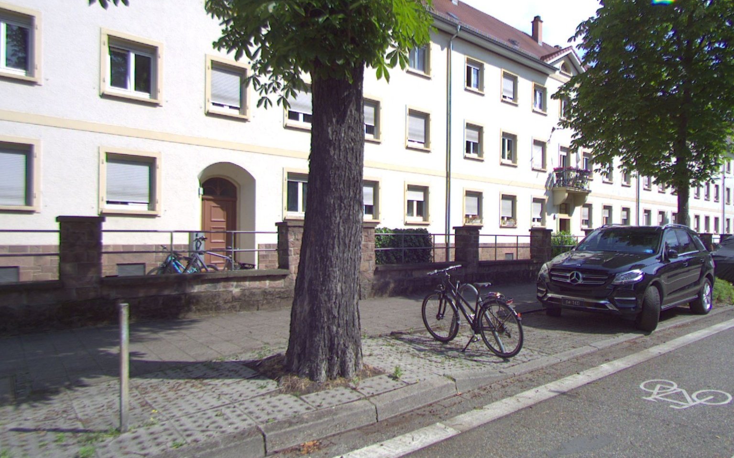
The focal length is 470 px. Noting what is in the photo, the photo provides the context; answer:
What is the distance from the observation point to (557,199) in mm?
25889

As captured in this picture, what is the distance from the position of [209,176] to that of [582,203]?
69.6 ft

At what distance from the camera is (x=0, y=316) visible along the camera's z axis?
21.2 ft

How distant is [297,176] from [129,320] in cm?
949

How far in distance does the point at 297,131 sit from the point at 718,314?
12645 mm

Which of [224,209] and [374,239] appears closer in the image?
[374,239]

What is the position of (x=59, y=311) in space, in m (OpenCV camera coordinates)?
(-4.36, 1.13, 6.89)

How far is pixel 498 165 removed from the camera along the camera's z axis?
22910 millimetres

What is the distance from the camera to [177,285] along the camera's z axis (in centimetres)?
795

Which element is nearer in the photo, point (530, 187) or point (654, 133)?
point (654, 133)

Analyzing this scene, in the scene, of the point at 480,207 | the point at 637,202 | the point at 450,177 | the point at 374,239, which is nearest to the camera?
the point at 374,239

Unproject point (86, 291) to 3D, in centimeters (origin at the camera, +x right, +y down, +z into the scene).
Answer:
(-412, 88, 715)

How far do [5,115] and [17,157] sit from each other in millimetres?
952

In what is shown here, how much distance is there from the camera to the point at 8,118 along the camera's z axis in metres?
11.5

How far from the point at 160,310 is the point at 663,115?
12.5 meters

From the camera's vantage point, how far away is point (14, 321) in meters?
6.58

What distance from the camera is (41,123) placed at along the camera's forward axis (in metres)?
11.9

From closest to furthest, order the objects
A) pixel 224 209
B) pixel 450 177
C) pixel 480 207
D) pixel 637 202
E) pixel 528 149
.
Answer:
pixel 224 209 < pixel 450 177 < pixel 480 207 < pixel 528 149 < pixel 637 202

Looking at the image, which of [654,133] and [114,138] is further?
[114,138]

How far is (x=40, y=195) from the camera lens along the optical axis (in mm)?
11856

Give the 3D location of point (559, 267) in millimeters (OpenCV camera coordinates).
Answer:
(3393, 647, 8248)

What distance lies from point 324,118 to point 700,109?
36.0ft

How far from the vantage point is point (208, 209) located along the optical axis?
49.4ft
